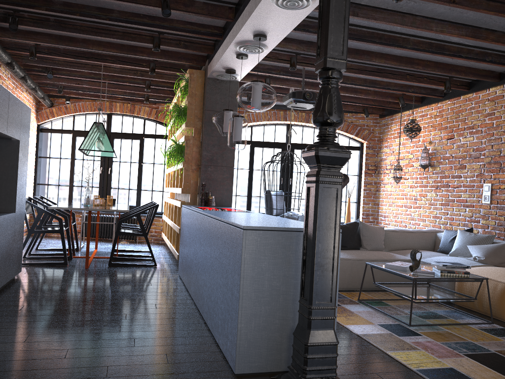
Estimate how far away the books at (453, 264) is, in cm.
390.8
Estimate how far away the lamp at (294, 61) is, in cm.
520.9
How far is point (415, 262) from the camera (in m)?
3.67
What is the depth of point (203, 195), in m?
5.18
